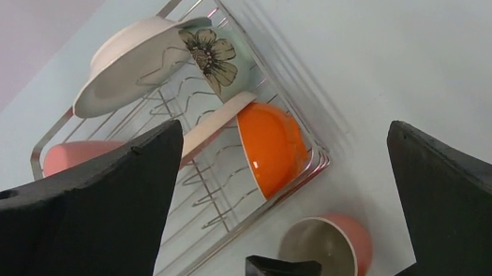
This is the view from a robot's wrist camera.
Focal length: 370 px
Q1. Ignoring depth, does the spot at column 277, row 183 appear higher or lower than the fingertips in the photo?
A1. Lower

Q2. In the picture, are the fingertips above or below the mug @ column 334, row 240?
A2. Above

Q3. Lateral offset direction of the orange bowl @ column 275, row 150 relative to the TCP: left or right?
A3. Left

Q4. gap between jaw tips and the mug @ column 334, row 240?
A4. Approx. 30.0 centimetres

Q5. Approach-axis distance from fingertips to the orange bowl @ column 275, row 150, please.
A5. Approx. 10.5 centimetres

